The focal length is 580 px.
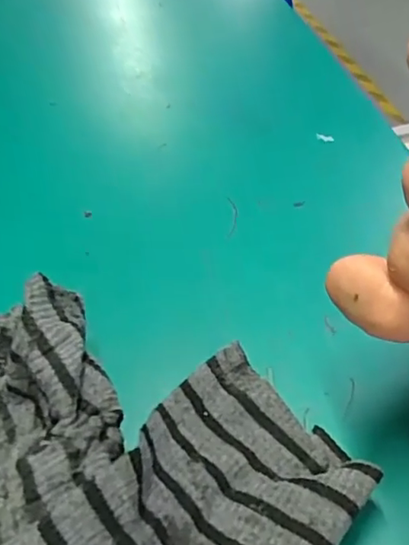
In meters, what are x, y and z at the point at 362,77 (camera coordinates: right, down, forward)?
(0.574, -0.712, 2.070)

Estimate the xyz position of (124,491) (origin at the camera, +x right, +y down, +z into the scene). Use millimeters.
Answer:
(-17, 46, 125)

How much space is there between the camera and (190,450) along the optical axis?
5.86 inches

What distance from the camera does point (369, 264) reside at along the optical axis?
0.483 feet

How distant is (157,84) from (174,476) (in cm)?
79.9

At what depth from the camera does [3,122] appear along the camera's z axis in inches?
32.84

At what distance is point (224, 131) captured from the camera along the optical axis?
91.1 centimetres

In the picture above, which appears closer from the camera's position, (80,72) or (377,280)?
(377,280)

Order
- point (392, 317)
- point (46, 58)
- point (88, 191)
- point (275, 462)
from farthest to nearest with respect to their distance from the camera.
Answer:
point (88, 191)
point (46, 58)
point (275, 462)
point (392, 317)

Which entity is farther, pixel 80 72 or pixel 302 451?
pixel 80 72

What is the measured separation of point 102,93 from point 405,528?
82.3 cm

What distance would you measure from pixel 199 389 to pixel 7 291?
2.626 ft

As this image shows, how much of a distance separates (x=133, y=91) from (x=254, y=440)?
0.790m

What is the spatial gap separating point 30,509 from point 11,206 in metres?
0.793

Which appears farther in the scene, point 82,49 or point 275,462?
point 82,49

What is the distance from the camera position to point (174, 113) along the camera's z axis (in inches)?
35.34

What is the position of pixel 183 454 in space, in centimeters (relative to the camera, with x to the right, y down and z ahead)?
(-0.5, 4.5, 14.7)

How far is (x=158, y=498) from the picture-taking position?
0.443 feet

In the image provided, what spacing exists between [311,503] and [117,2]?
86.3 centimetres

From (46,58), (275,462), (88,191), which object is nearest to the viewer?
(275,462)

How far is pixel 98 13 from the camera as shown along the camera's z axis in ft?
2.740

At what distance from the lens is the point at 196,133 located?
0.920 m

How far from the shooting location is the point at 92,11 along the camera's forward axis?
2.731ft
